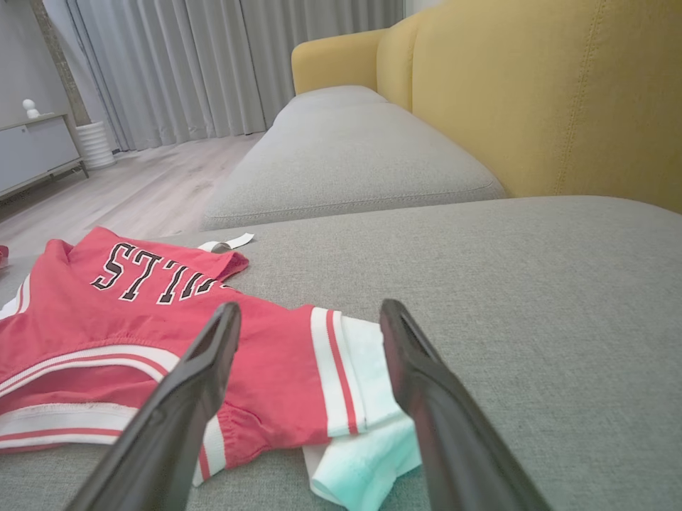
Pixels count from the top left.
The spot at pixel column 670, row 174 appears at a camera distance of 53.1 cm.
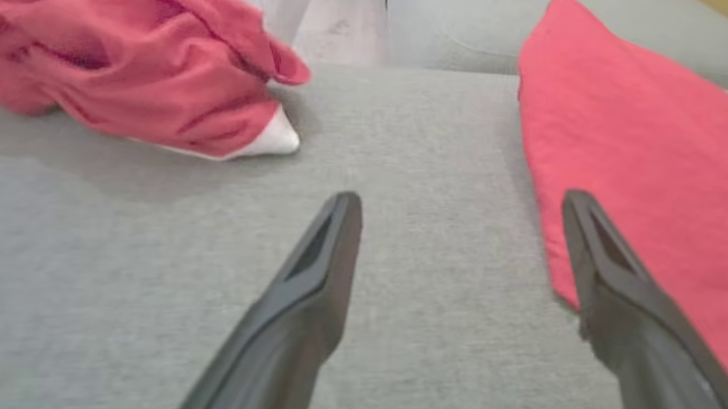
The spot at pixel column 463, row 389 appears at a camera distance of 18.1 cm.
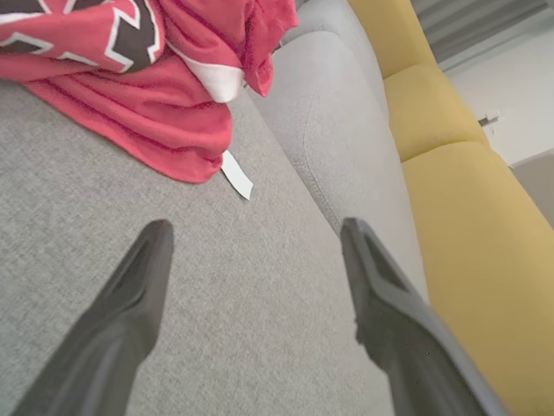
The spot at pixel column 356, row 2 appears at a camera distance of 263.0 cm.
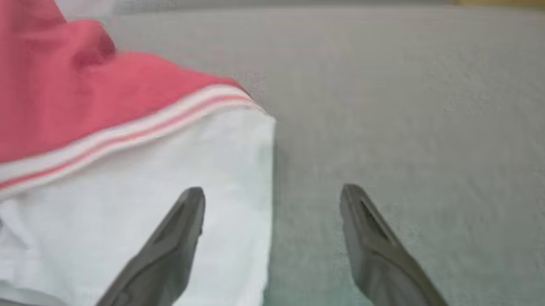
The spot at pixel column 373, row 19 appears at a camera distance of 32.6 cm.
